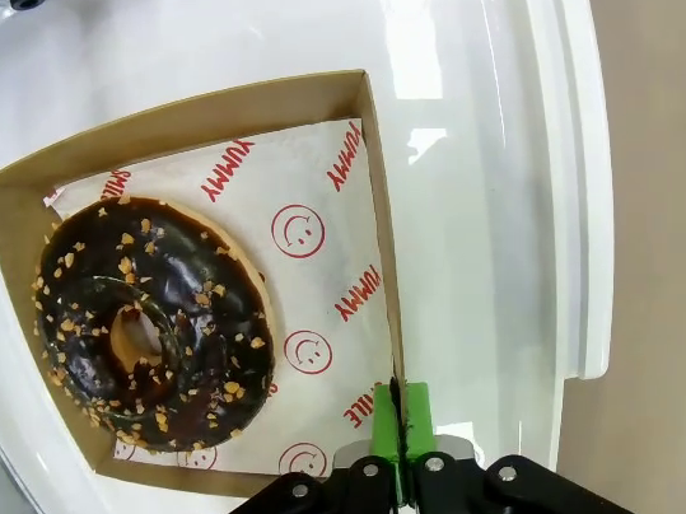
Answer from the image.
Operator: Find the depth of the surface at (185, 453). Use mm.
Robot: Approx. 160 millimeters
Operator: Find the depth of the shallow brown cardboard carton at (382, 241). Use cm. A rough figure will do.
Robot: Approx. 14 centimeters
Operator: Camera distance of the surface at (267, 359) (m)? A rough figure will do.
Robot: Approx. 0.14 meters
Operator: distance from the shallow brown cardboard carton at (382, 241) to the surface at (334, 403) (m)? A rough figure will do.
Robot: Approx. 0.07 meters
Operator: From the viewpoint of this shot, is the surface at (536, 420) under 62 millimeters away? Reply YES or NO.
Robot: NO
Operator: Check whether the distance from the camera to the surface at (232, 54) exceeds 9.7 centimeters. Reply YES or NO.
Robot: YES
